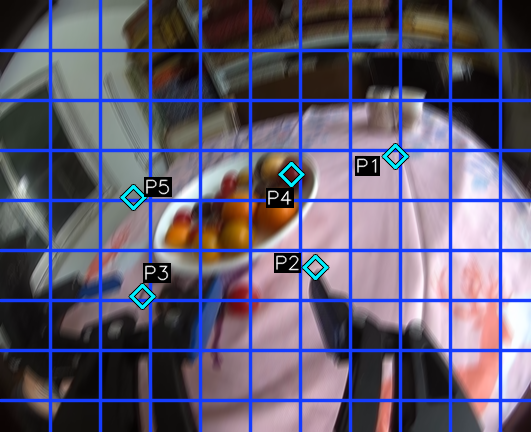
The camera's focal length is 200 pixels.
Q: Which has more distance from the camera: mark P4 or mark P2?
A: mark P4
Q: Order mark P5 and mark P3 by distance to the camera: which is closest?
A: mark P3
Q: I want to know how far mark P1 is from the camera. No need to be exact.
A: 28 centimeters
